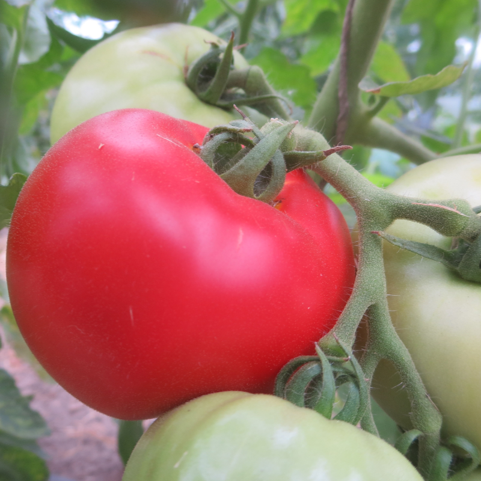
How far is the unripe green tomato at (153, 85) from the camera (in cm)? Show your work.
Endpoints: (50, 132), (233, 114)
True size ≈ 5.5 cm
Apparent size = √((233 − 50)² + (132 − 114)²) = 184 px
Focal length ≈ 590 px
Distance = focal length × true size / apparent size = 590 × 5.5 / 184 = 17.6 cm
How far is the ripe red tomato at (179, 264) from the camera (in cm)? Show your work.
Endpoints: (6, 264), (354, 264)
True size ≈ 6.8 cm
Apparent size = 354 − 6 = 348 px
Distance = focal length × true size / apparent size = 590 × 6.8 / 348 = 11.5 cm
